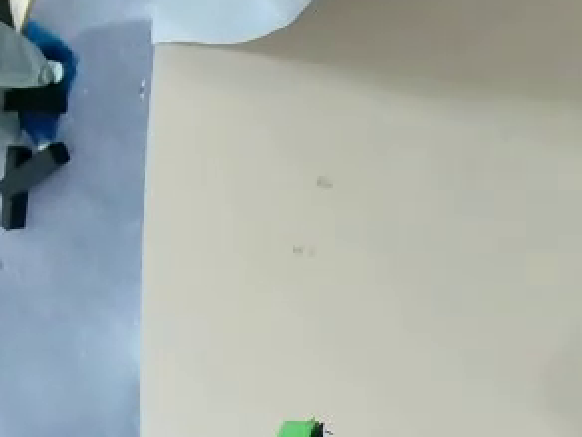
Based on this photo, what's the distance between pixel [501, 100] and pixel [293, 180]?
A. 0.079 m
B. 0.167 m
B
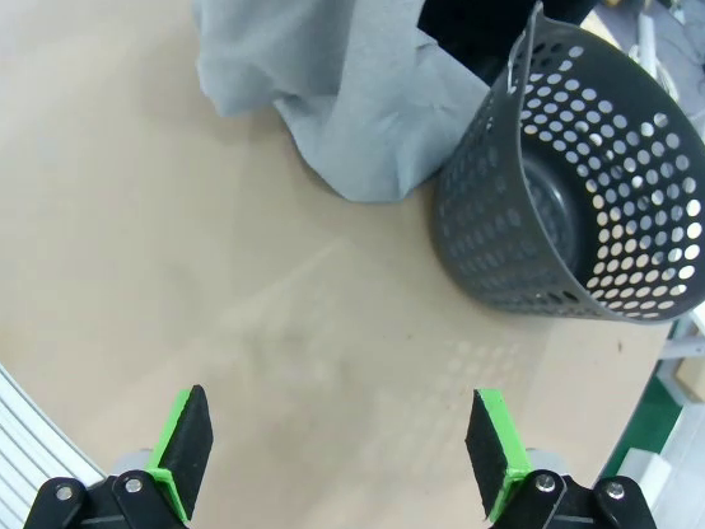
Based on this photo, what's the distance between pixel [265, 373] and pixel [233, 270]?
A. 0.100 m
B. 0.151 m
A
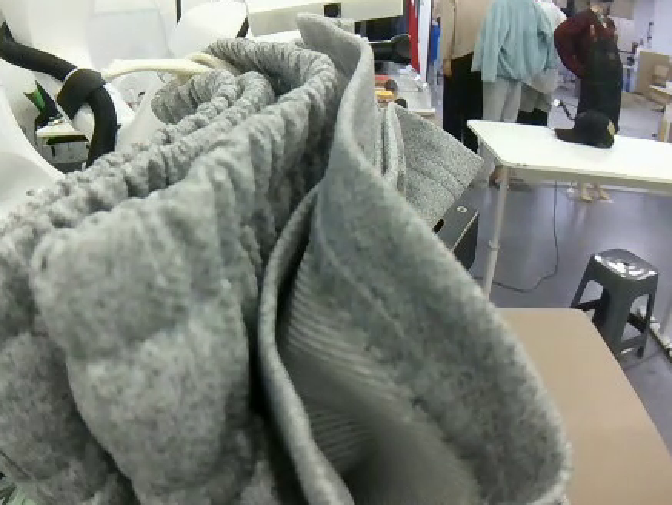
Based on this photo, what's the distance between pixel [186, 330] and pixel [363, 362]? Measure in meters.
0.027 m
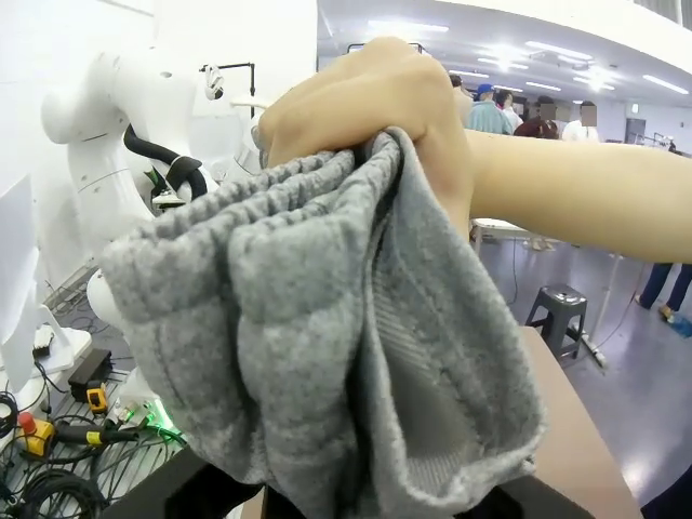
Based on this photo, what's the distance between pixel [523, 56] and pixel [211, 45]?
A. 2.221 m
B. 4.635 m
B
